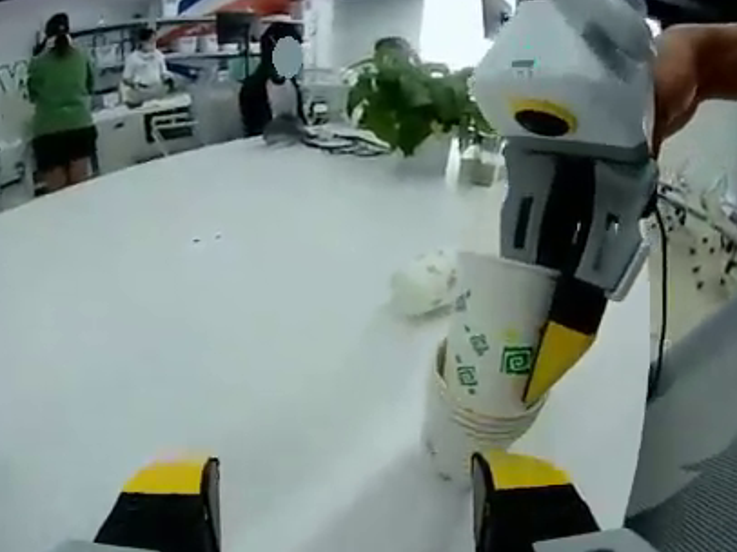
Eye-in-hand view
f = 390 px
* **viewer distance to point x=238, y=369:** 33 centimetres
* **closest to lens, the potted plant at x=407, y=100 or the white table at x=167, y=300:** the white table
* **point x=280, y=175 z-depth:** 84 centimetres
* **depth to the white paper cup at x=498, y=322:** 19 centimetres
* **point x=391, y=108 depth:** 83 centimetres
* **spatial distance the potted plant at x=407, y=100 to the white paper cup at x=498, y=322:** 71 centimetres
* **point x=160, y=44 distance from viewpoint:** 396 centimetres
